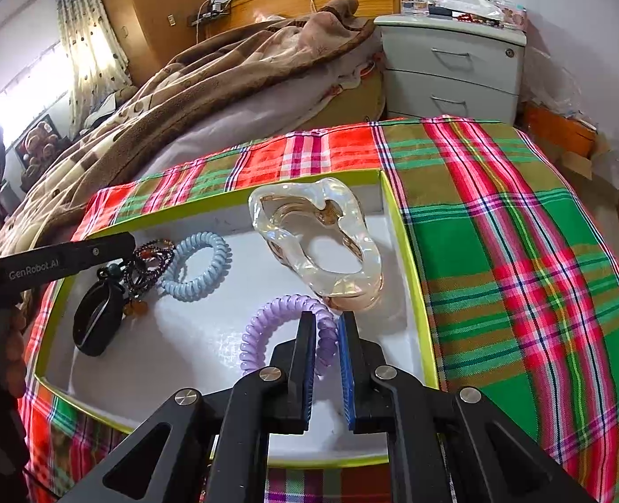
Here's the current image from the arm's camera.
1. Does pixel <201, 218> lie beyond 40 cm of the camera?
Nope.
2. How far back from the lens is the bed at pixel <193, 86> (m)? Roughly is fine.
0.46 m.
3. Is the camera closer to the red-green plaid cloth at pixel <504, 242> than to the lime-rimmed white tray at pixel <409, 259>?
Nope.
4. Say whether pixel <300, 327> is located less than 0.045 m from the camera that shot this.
Nope.
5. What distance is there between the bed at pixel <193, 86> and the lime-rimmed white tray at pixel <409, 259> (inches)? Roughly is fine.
23 in.
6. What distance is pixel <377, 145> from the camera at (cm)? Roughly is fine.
23 cm.
